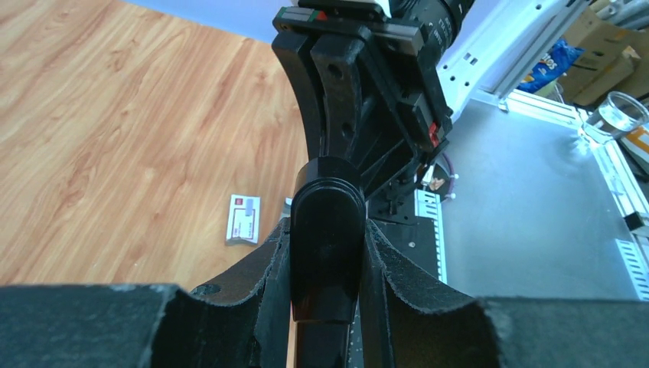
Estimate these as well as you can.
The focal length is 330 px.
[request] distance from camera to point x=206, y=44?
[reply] 61.0 cm
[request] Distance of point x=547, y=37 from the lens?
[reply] 61.2 cm
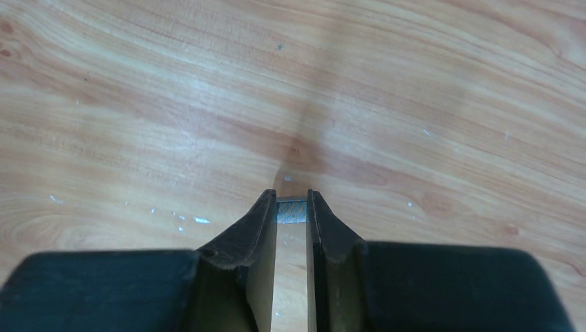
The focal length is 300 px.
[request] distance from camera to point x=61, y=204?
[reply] 16.1 cm
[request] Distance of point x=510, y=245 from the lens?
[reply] 17.3 cm
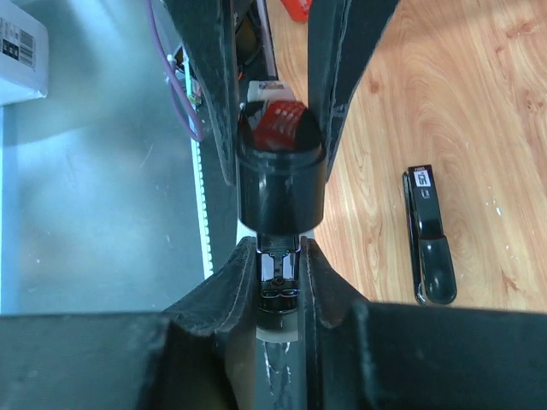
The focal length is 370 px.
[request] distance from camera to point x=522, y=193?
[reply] 38.0 cm
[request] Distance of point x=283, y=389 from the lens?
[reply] 41.3 cm
